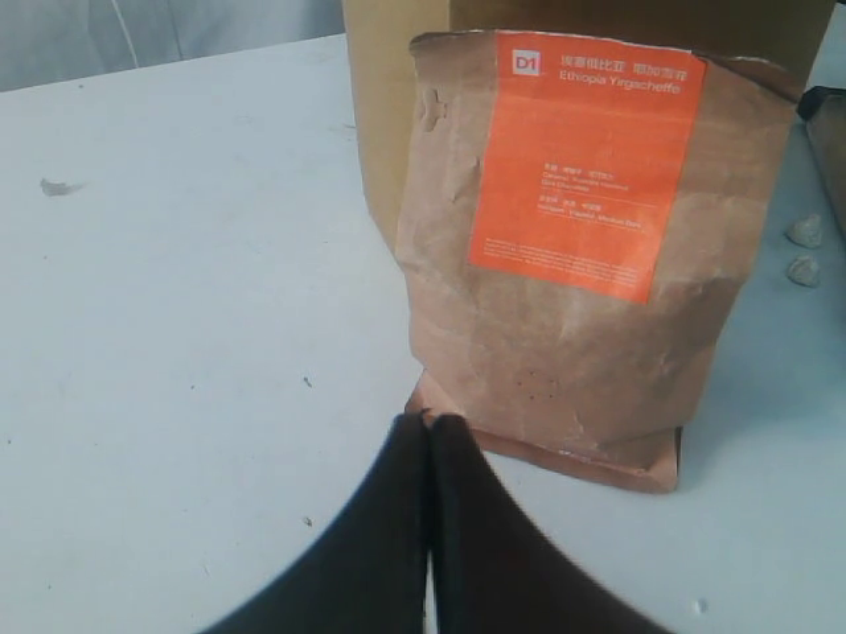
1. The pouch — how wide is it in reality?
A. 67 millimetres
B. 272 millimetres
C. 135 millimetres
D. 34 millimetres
C
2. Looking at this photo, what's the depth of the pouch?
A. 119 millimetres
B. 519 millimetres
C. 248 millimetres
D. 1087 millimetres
C
